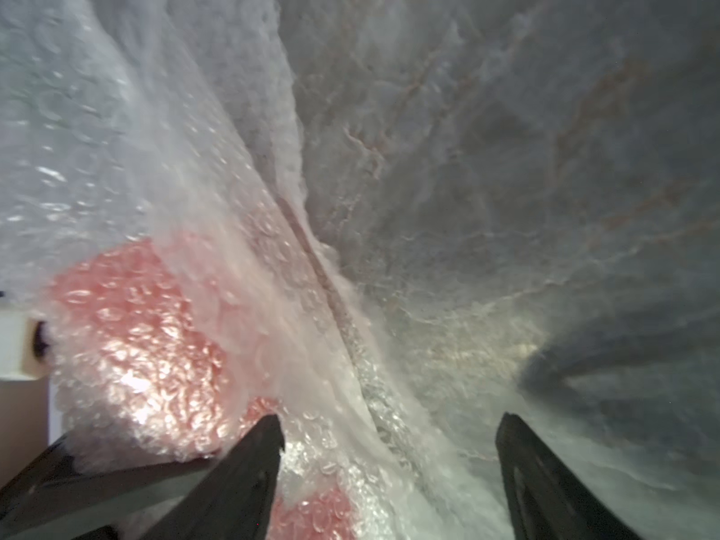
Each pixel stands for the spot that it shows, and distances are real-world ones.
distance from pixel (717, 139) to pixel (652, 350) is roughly 4.8cm
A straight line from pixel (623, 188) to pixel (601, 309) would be 3.0cm long.
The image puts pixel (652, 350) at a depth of 7.3cm.
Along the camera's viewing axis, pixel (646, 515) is 8.5cm out.
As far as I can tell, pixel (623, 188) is 6.8cm from the camera.
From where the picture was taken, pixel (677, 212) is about 6.3cm away.
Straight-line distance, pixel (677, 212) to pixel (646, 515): 8.5cm.
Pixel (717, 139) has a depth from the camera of 5.6cm.
